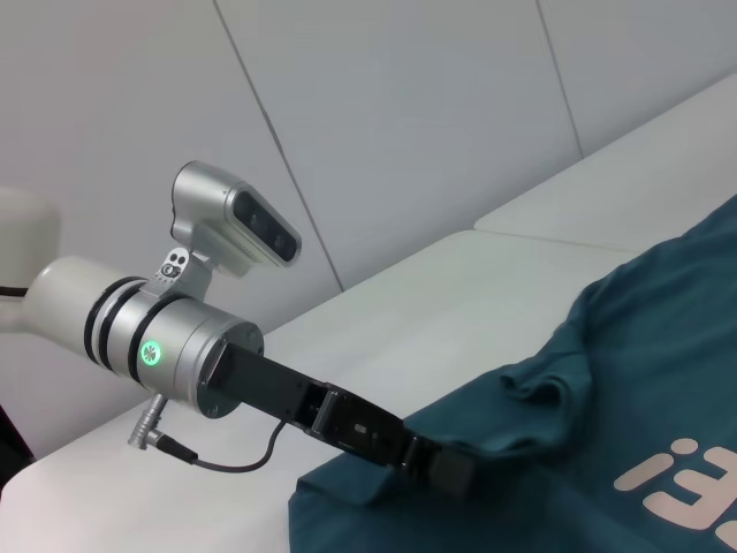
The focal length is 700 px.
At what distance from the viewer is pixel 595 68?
948 millimetres

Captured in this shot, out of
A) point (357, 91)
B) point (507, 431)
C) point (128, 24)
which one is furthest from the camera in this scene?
point (357, 91)

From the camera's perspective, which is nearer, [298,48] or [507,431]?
[507,431]

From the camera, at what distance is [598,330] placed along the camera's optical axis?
0.51 m

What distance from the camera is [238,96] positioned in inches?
30.94

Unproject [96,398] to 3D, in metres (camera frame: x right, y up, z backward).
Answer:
(-0.314, -0.134, -0.794)

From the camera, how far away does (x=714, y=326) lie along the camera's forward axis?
46.2 centimetres

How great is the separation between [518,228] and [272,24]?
14.13 inches

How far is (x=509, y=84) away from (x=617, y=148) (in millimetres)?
168

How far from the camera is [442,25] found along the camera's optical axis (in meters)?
0.85

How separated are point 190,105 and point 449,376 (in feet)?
1.41

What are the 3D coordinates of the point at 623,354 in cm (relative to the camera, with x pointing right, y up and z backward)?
(16.7, -5.0, -47.0)

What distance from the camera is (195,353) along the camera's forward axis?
0.37m

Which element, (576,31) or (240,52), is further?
(576,31)

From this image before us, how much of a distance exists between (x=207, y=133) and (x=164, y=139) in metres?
0.05

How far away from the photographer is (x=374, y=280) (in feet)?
2.77

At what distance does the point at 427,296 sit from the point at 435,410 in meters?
0.27

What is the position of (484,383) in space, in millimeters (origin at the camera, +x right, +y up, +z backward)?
(76, -72, -485)

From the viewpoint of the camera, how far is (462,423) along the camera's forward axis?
1.478 feet

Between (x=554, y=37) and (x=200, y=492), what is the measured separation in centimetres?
70.7

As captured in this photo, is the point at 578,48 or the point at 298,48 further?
the point at 578,48

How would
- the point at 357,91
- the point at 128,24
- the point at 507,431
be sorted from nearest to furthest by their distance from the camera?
the point at 507,431
the point at 128,24
the point at 357,91

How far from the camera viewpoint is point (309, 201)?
848mm
